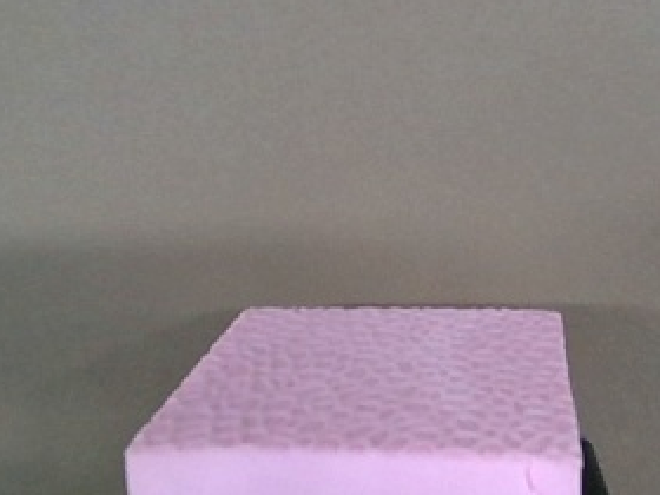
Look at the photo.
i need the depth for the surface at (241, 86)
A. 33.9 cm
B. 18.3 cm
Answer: B
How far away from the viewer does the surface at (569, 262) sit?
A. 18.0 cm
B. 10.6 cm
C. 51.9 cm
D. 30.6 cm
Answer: A
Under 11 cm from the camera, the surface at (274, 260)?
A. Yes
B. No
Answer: B
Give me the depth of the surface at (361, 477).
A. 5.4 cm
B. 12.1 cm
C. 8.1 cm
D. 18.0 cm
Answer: B
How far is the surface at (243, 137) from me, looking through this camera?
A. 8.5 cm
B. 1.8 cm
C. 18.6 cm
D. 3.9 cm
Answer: C
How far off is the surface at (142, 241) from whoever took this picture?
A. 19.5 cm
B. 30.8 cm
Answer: A
